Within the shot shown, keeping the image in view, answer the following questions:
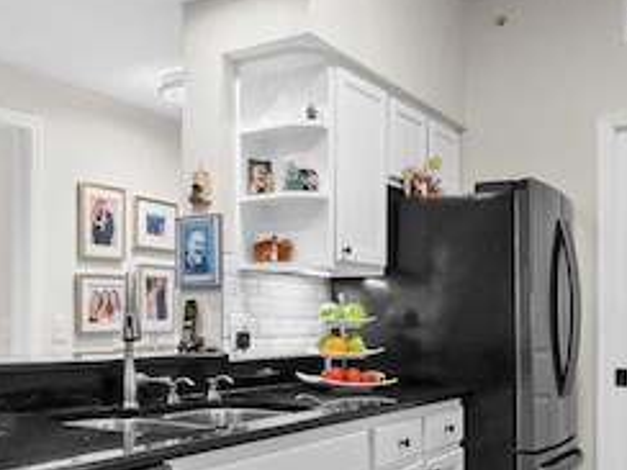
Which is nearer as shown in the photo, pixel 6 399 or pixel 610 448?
pixel 6 399

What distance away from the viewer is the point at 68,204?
11.4 feet

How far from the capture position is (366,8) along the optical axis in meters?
3.42

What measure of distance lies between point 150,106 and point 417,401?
169 cm

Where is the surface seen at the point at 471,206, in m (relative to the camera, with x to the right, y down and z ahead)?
(0.61, -0.10, 3.44)

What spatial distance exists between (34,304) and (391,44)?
1.84 m

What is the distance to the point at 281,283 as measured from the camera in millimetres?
3481

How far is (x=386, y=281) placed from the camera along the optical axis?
3611 mm

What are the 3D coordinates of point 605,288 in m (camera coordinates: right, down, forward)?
(1.28, 0.26, 3.94)

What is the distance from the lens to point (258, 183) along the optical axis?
3.22m

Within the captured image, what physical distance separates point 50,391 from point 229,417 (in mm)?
579

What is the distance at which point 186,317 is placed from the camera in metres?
3.02

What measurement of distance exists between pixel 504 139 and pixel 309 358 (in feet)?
5.14

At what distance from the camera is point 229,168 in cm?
318

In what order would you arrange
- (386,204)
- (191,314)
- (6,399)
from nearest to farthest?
(6,399) → (191,314) → (386,204)

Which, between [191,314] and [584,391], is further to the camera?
[584,391]

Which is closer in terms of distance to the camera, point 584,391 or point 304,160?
point 304,160

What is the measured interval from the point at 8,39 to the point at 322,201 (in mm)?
1432

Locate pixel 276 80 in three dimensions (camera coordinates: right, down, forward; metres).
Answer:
(-0.16, -0.59, 3.31)

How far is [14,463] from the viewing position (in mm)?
1294

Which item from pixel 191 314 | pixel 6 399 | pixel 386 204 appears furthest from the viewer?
pixel 386 204

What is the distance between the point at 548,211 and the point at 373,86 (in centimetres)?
87

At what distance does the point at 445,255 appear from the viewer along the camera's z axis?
3480mm
